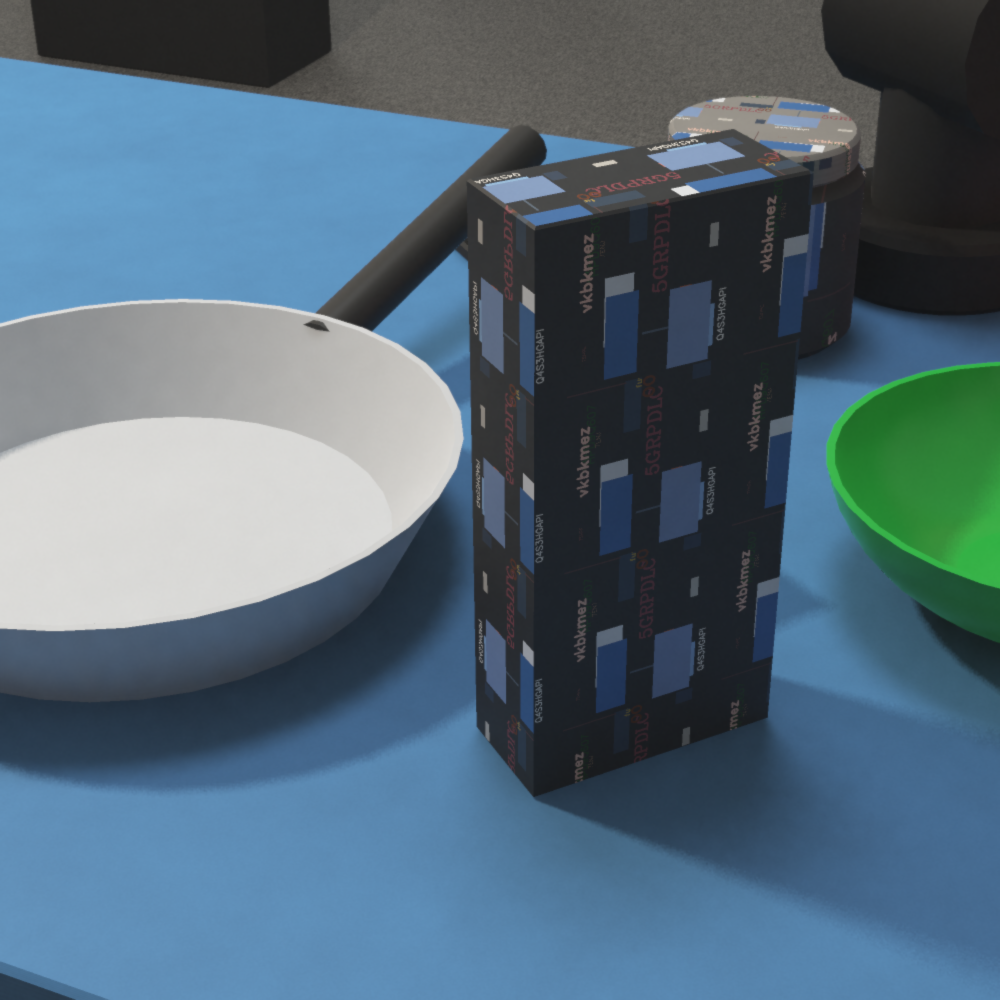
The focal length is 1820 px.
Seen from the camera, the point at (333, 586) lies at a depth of fifty-nine centimetres.
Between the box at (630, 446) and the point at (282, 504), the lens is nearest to the box at (630, 446).
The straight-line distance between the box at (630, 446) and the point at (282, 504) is twenty-two centimetres.
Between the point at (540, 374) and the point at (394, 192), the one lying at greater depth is the point at (394, 192).
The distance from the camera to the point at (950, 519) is sixty-eight centimetres.
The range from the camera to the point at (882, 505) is sixty-six centimetres.
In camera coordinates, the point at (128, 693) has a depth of fifty-nine centimetres.
